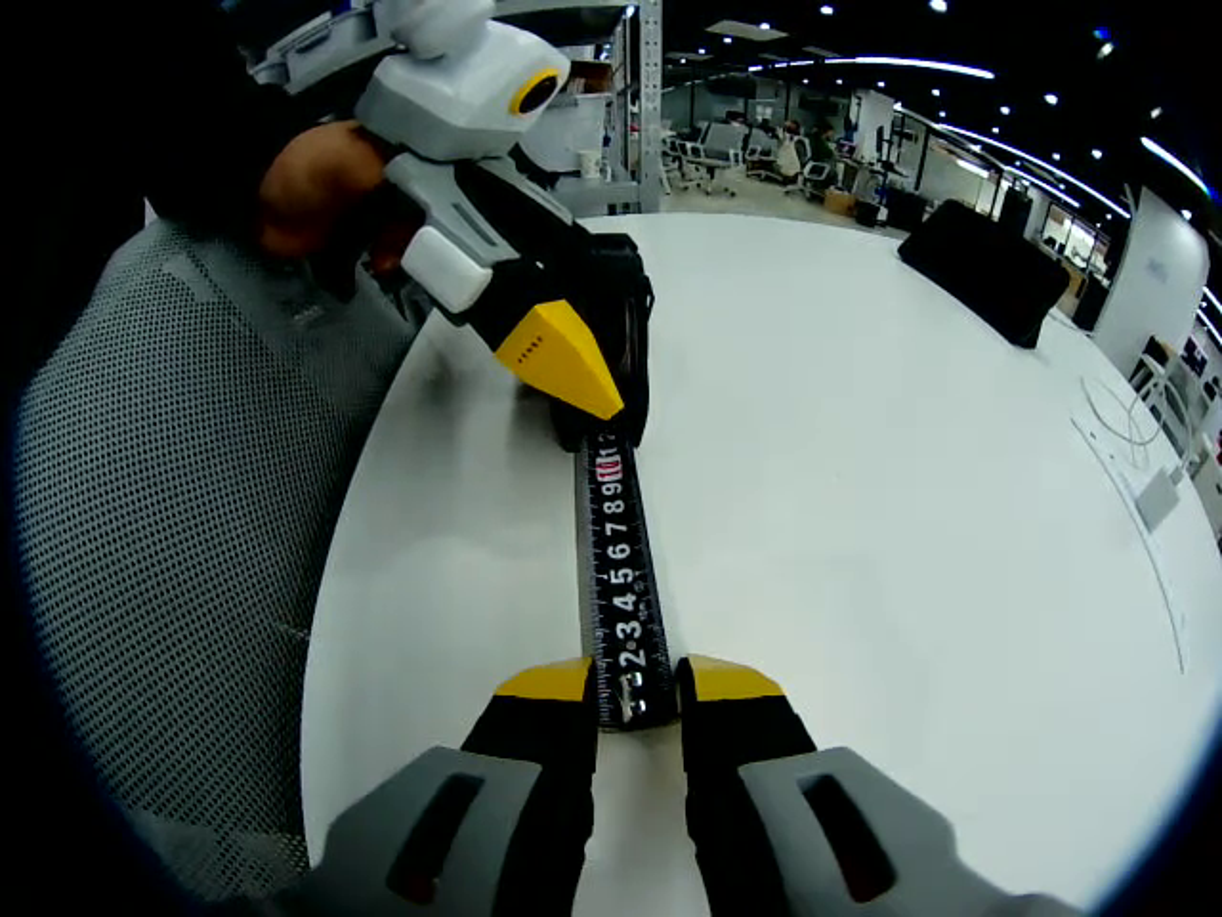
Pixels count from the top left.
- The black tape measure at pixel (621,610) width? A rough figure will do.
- 24 mm
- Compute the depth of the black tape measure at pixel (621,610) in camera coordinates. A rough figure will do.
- 124 mm
